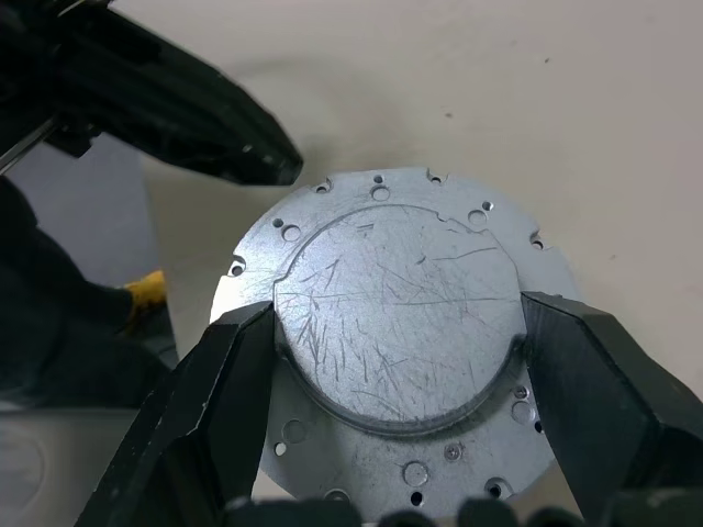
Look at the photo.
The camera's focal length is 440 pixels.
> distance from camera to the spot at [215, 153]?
13.1 centimetres
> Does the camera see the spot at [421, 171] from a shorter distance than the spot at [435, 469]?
no
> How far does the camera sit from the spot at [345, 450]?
8.9 centimetres
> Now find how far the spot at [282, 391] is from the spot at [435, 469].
3.6 centimetres
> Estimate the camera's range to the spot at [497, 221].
10.8 centimetres
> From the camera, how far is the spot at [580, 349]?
7.4 centimetres
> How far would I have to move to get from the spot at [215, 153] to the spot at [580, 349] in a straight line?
11.0 centimetres
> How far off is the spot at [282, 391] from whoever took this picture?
9.7 centimetres
